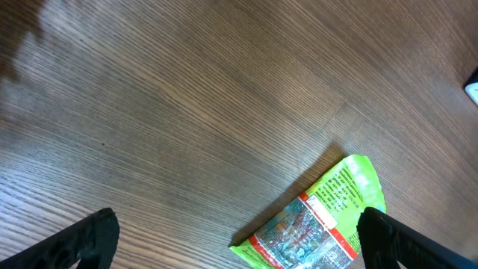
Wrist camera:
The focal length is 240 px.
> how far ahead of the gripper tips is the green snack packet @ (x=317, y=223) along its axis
Close to 0.130 m.
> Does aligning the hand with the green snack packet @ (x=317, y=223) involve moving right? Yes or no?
Yes.
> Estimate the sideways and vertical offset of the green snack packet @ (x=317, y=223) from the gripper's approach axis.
It's 0.088 m to the right and 0.137 m down in the gripper's frame.
